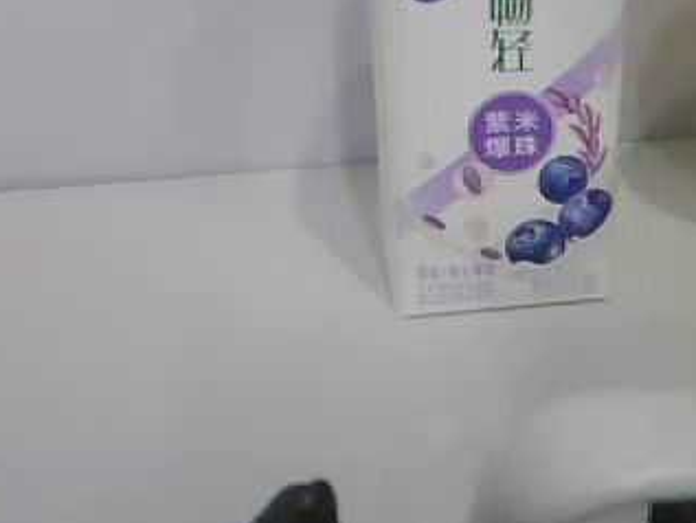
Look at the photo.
relative depth the spot at <172, 260> wrt the spot at <545, 343> (mm) = 44
the spot at <113, 508> depth (mm) = 211
depth reading for the spot at <659, 262> (mm) = 280
3D distance between the spot at <545, 343> and the spot at <172, 260> (mm) = 104
distance the spot at <113, 508> to the spot at <607, 104> (mm) = 135
